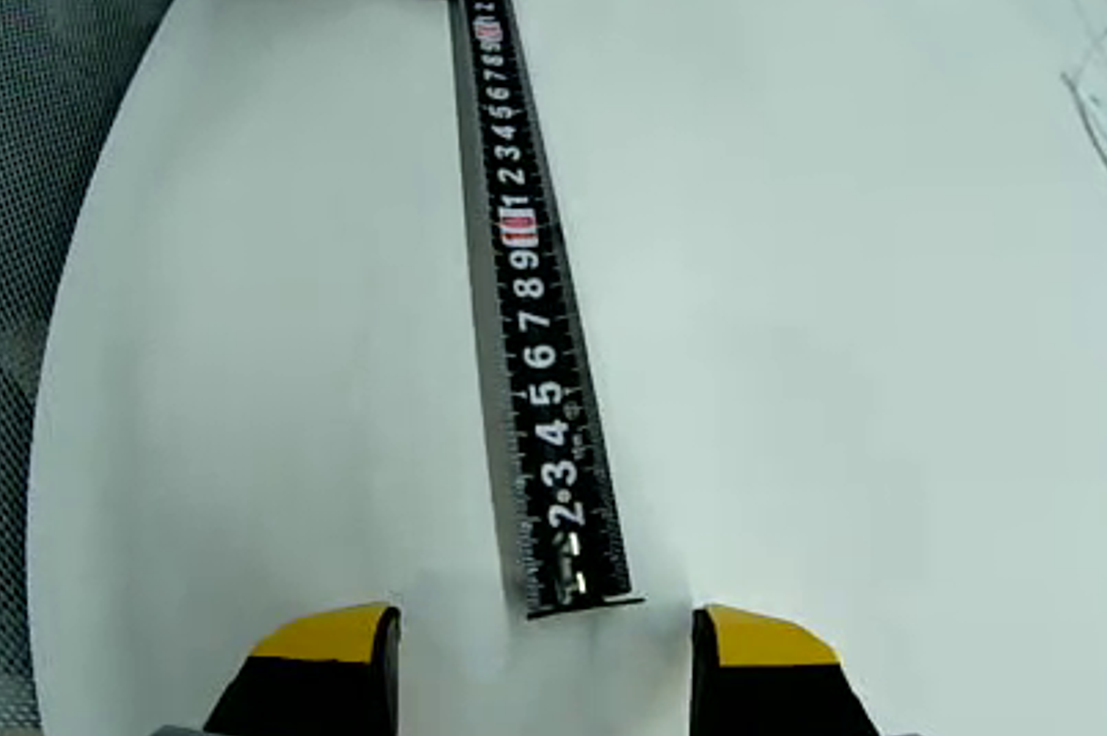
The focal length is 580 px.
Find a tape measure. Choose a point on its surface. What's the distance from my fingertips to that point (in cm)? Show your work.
Where the fingertips would meet: pixel (563, 582), depth ~ 12.5 cm
Tape measure: pixel (548, 446), depth ~ 14.0 cm
Forward = object depth - fingertip depth = 14.0 - 12.5 = 1.5 cm
Right of the fingertips ~ -0.4 cm
Down from the fingertips ~ -3.0 cm
Distance = sqrt(forward**2 + right**2 + down**2) = sqrt(1.5**2 + (-0.4)**2 + (-3.0)**2) = 3.4 cm
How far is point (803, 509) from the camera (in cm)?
14.1
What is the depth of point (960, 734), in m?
0.108
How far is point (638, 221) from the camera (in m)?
0.177
